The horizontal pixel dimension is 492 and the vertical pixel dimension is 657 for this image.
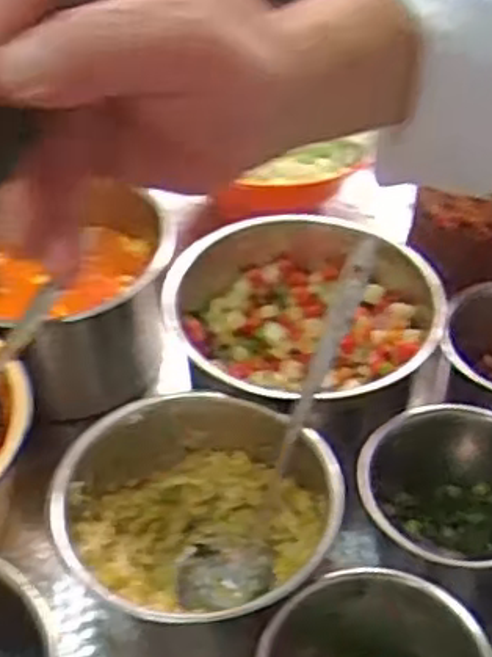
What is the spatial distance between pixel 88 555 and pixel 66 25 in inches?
13.10

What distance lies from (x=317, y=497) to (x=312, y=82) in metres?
0.289

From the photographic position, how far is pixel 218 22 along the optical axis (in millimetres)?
261

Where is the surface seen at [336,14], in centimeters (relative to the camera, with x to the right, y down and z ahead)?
(3.1, -10.5, 31.9)

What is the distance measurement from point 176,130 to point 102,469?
0.299 metres

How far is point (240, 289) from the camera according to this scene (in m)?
0.658

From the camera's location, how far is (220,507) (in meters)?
0.568

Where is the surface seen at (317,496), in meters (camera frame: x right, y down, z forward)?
(0.043, 0.102, 0.533)

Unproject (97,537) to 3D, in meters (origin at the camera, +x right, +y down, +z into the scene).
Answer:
(-0.086, 0.122, 0.519)

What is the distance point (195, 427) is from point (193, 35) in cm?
32.7

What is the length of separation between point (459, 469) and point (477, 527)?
0.135 feet

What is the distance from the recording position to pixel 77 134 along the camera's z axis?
26.8 cm

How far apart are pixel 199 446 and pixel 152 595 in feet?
0.316

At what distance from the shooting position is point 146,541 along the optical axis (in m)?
0.559

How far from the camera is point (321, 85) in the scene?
314 millimetres

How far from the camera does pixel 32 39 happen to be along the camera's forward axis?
10.01 inches

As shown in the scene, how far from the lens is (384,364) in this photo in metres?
0.620

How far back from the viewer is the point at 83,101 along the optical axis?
0.260 m
